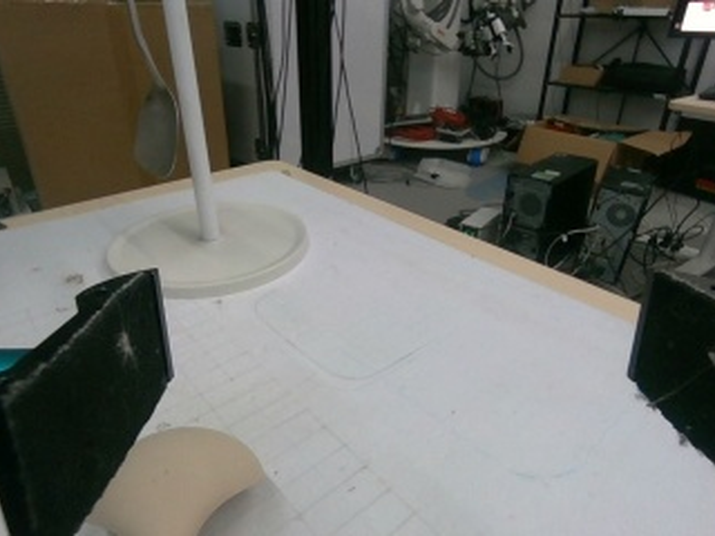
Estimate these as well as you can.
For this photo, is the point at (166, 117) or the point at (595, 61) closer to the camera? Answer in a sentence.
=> Measured from the camera, the closer of the point at (166, 117) and the point at (595, 61) is the point at (166, 117).
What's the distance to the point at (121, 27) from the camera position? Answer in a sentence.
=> Seen from the camera, the point at (121, 27) lies at a depth of 1647mm.
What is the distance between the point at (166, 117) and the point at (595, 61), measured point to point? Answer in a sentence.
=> The vector from the point at (166, 117) to the point at (595, 61) has a length of 3139mm.
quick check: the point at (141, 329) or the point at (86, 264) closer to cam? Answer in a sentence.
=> Between the point at (141, 329) and the point at (86, 264), the one closer to the camera is the point at (141, 329).
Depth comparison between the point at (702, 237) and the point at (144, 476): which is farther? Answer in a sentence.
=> Given the point at (702, 237) and the point at (144, 476), the farther one from the lens is the point at (702, 237).
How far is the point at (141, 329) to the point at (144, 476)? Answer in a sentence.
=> The distance of the point at (141, 329) from the point at (144, 476) is about 171mm.
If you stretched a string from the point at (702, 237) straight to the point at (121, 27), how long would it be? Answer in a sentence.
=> The direct distance between the point at (702, 237) and the point at (121, 27) works out to 2337mm.
